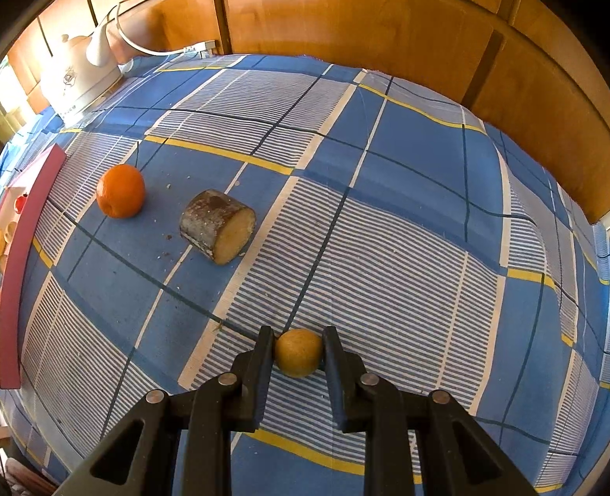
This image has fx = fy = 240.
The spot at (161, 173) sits 16 centimetres from the camera.
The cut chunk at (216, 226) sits 11 centimetres from the camera.
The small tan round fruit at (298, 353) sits 10 centimetres from the camera.
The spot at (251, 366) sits 8 centimetres from the camera.
